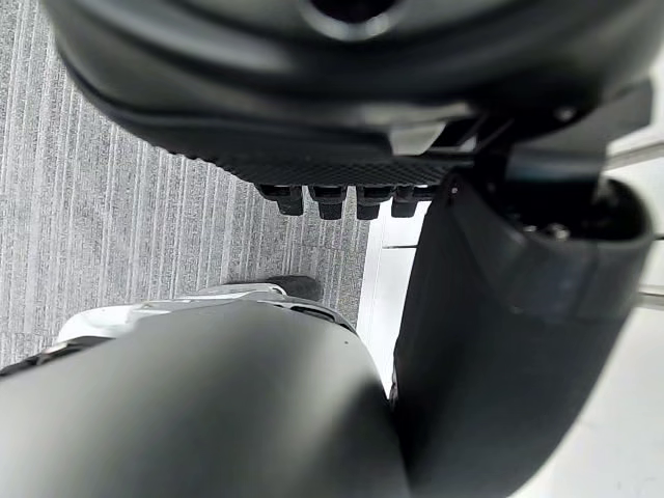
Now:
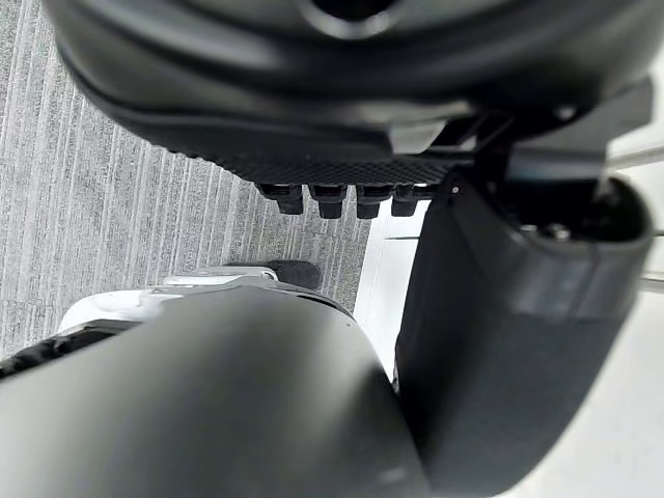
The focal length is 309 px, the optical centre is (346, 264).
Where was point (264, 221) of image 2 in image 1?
[260, 238]
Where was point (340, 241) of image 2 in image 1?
[339, 252]
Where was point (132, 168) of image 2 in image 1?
[128, 195]
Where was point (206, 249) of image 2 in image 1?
[205, 270]
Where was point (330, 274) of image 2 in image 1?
[331, 286]
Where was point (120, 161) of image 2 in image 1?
[117, 189]
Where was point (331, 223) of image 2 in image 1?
[328, 233]
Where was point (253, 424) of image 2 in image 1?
out of view
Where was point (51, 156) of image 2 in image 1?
[50, 189]
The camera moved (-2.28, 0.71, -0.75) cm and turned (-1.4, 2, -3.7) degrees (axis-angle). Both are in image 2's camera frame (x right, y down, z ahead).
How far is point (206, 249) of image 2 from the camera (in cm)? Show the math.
Same point in image 1: (205, 270)
Lens distortion: small
Corrected for the turn = (205, 270) rotated by (1.4, -2, 3.7) degrees = (192, 253)
Shift in x = 192 − 206 = -14 px
Pixels from centre = 192 − 346 = -154 px
Depth = (focal length × move right − pixels from centre × move ahead) / shift = (309 × (-2.28) − (-154) × (-0.75)) / (-14) = (-704.52 − 115.5) / (-14) = -820.02 / (-14) = 58.6 cm
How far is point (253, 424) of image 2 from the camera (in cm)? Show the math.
Same point in image 1: out of view, so can't triangulate
Depth by eye ≈ 6.1 cm
